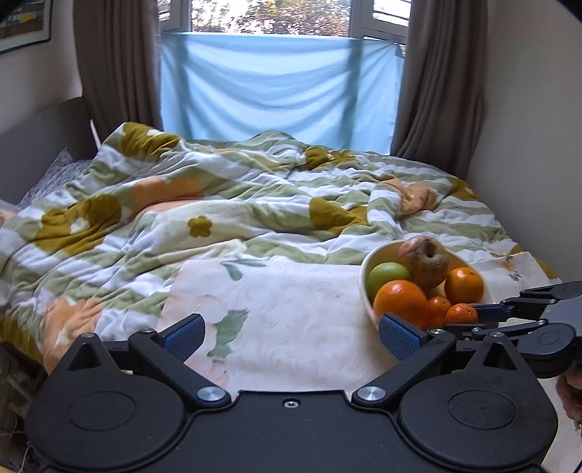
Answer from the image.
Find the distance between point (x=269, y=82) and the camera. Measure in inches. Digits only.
48
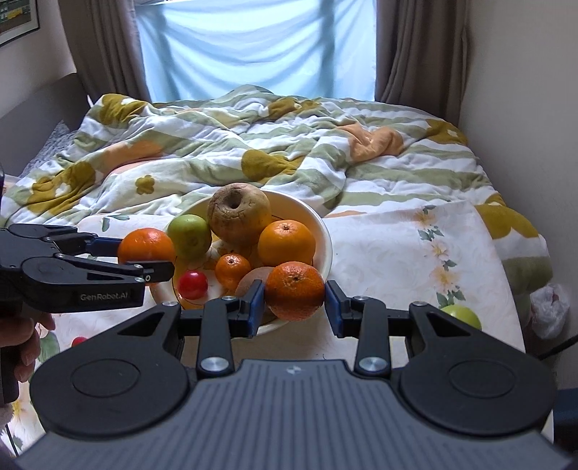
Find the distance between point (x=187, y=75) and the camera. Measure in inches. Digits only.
51
